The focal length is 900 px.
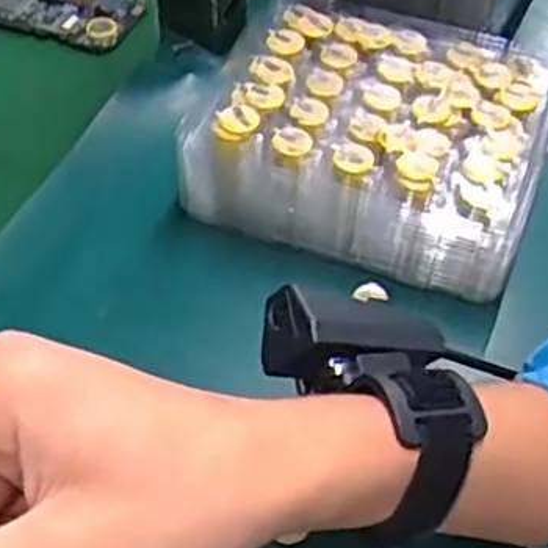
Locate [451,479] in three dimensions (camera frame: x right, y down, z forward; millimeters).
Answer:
(59, 68, 293)

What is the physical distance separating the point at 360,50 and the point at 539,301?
0.662m

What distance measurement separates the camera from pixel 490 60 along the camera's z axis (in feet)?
1.626

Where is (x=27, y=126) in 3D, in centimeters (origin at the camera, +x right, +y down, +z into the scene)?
(-15.3, -9.0, 57.0)

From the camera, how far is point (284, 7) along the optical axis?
53.0 centimetres

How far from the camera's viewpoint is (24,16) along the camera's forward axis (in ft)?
2.044

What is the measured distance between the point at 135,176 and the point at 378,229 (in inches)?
5.76

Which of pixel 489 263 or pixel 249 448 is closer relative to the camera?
pixel 249 448

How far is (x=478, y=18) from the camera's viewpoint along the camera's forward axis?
1.898 ft

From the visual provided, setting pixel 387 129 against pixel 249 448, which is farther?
pixel 387 129

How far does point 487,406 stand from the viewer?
0.312 meters

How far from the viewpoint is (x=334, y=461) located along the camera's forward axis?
0.272 m

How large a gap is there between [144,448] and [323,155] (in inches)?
9.01

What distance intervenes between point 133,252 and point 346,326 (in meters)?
0.182

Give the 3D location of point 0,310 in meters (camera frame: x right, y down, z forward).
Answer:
(-0.134, 0.019, 0.443)

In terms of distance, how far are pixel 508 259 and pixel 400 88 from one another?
112 mm

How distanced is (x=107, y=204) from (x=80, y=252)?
0.036 meters

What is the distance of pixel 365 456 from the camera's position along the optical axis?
278mm

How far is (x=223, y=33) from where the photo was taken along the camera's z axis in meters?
0.554

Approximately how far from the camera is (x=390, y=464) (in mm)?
282
